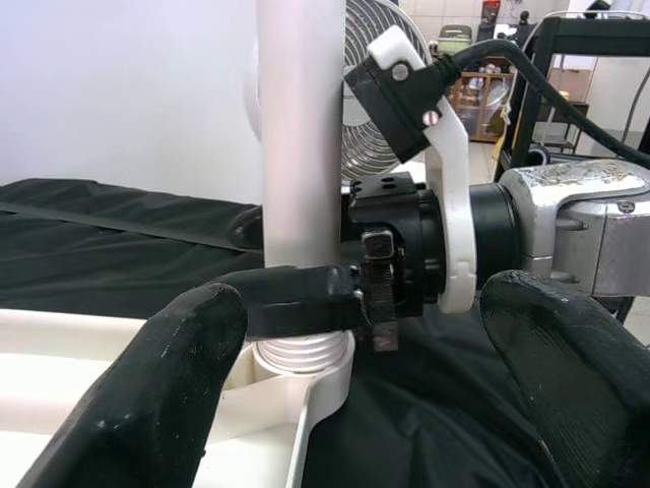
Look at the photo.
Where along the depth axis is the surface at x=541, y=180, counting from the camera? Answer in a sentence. Measured from the camera, the surface at x=541, y=180 is 16.1 cm away.
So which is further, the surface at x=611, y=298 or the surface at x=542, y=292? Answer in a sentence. Checking the surface at x=611, y=298 against the surface at x=542, y=292, the farther from the camera turns out to be the surface at x=611, y=298.
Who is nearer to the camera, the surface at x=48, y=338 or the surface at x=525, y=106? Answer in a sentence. Of the surface at x=48, y=338 and the surface at x=525, y=106, the lower depth value goes to the surface at x=48, y=338.
